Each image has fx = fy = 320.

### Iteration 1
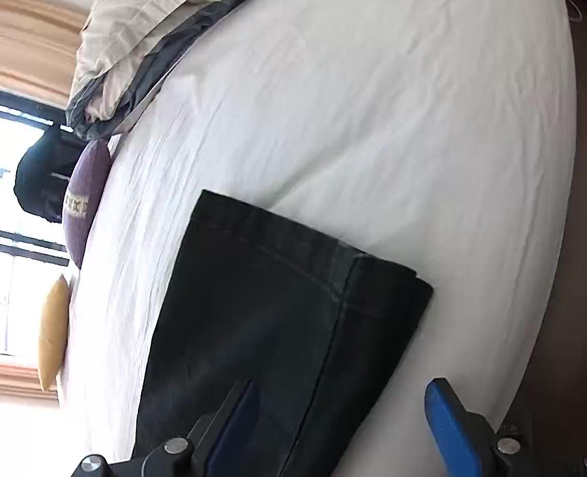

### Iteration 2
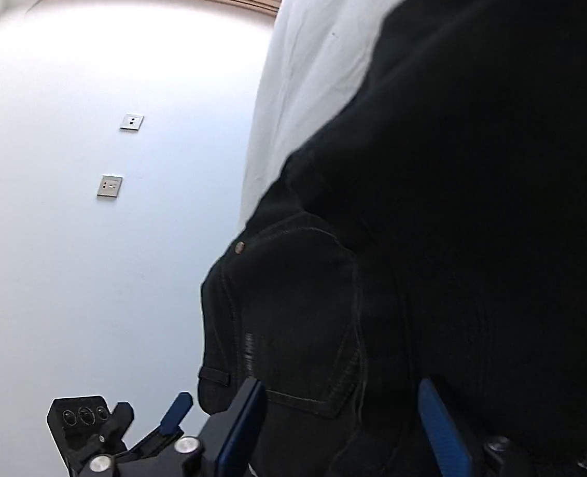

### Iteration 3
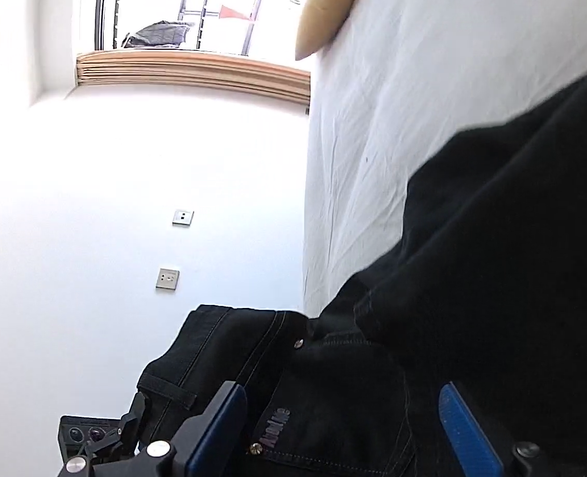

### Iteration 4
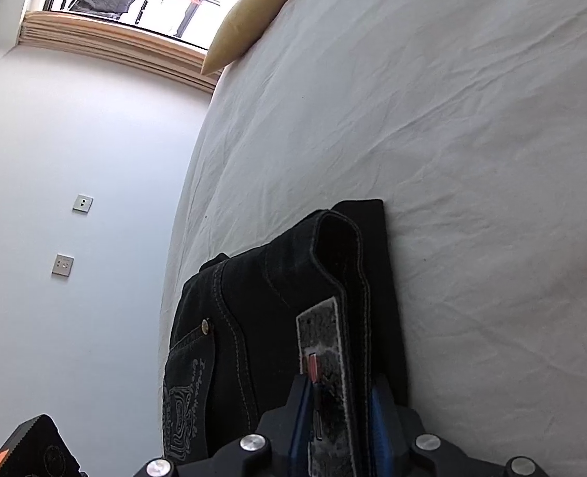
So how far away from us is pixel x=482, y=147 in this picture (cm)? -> About 11.9 cm.
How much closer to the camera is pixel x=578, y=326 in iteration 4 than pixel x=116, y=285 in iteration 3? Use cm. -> 115.1 cm.
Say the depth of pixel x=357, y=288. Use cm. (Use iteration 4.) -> About 13.0 cm.
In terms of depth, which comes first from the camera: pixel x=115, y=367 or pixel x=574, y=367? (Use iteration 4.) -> Pixel x=574, y=367.
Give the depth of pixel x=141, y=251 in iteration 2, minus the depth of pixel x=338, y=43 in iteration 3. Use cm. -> 35.1 cm.
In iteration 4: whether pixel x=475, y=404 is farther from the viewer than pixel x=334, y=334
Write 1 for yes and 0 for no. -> 0
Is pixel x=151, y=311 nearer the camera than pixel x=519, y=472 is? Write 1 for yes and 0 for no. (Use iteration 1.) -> 0
